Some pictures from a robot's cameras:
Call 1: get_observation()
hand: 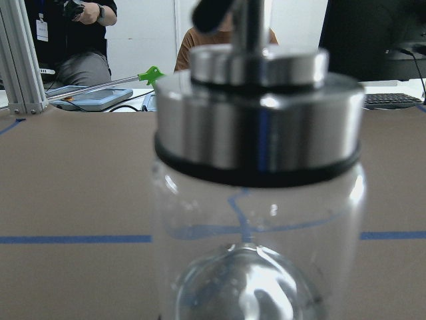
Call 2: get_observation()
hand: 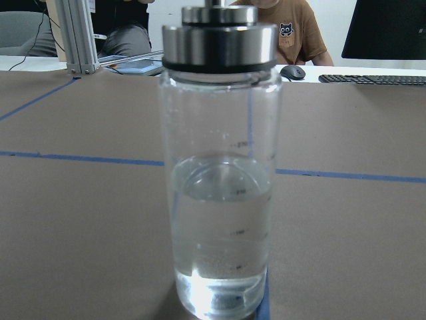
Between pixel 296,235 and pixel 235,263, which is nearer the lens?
Pixel 235,263, it seems.

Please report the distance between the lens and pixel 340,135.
It's about 17.2 inches away.

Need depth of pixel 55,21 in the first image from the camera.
It's roughly 55.9 inches from the lens.

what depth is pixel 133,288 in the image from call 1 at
Estimated at 9.1 inches.

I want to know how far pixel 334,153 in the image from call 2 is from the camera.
Pixel 334,153 in the image from call 2 sits about 15.3 inches away.

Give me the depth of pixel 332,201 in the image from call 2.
Its depth is about 11.8 inches.

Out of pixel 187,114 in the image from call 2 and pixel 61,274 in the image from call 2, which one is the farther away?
Pixel 61,274 in the image from call 2 is the farther one.

